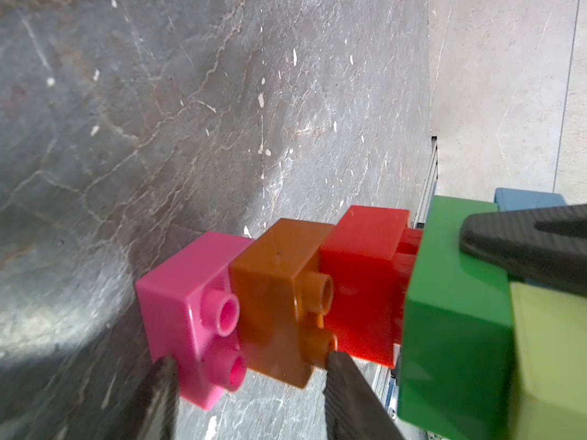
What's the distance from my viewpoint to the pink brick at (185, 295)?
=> 8.0 centimeters
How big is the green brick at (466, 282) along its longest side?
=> 5.8 centimeters
